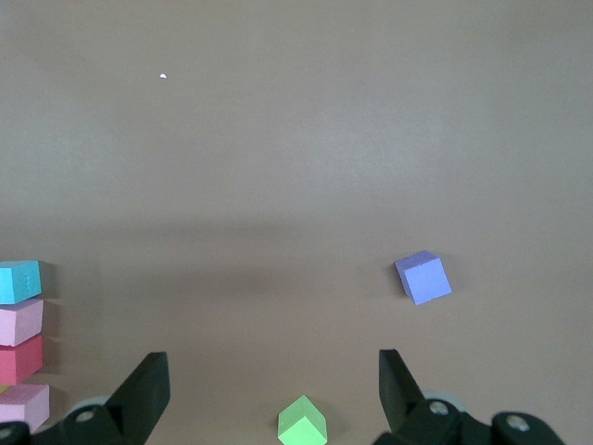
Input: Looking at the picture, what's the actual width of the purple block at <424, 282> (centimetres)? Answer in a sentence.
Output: The real width of the purple block at <424, 282> is roughly 6.4 centimetres.
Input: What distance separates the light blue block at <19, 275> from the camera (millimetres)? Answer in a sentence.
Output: Along the camera's viewing axis, the light blue block at <19, 275> is 578 millimetres out.
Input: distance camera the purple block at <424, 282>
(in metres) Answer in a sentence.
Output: The distance from the camera to the purple block at <424, 282> is 0.550 metres.
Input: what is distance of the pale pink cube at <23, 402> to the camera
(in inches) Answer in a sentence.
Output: Measured from the camera, the pale pink cube at <23, 402> is 23.4 inches away.
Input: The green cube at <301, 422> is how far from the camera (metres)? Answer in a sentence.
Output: The camera sees the green cube at <301, 422> at a depth of 0.578 metres.
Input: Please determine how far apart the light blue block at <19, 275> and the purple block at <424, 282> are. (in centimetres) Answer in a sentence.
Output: From the light blue block at <19, 275> to the purple block at <424, 282> it is 64.8 centimetres.
